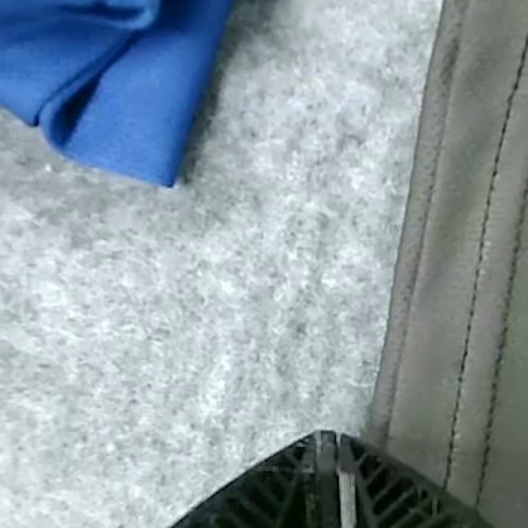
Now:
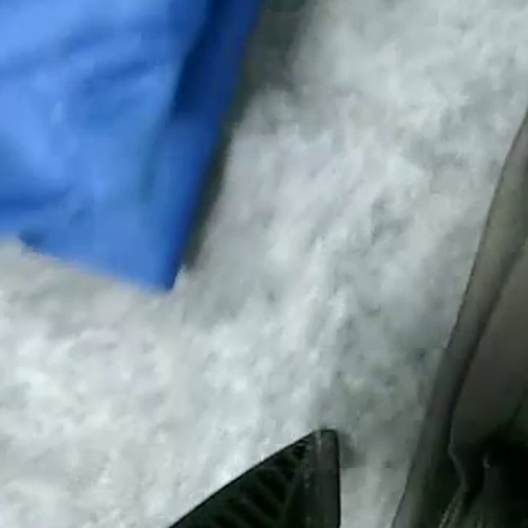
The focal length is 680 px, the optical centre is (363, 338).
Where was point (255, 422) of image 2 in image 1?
[240, 324]
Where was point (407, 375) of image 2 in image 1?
[375, 270]
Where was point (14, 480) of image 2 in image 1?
[14, 398]
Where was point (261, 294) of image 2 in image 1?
[246, 202]
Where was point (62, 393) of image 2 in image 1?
[69, 303]
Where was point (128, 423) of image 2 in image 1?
[125, 332]
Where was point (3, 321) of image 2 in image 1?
[29, 236]
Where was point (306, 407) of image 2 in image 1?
[287, 309]
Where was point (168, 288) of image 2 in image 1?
[167, 180]
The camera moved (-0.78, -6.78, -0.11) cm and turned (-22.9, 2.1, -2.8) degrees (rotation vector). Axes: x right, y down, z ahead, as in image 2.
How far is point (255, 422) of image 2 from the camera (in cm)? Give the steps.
In image 1: (240, 324)
Lens distortion: small
With the camera's turn undone = (240, 324) rotated by (22.9, -2.1, 2.8) degrees = (209, 25)
Parallax in y = 25 - 422 = -397 px
Pixels from centre = 25 - 338 = -313 px
Depth = (focal length * move down - pixels from centre * move ahead) / parallax = (680 * (-6.78) - (-313) * (-0.11)) / (-397) = (-4610.4 - 34.43) / (-397) = -4644.83 / (-397) = 11.7 cm
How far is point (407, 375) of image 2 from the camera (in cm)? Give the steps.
In image 1: (375, 270)
Lens distortion: small
With the camera's turn undone = (375, 270) rotated by (22.9, -2.1, 2.8) degrees = (361, -33)
Parallax in y = -33 - 375 = -408 px
Pixels from centre = -33 - 338 = -371 px
Depth = (focal length * move down - pixels from centre * move ahead) / parallax = (680 * (-6.78) - (-371) * (-0.11)) / (-408) = (-4610.4 - 40.81) / (-408) = -4651.21 / (-408) = 11.4 cm
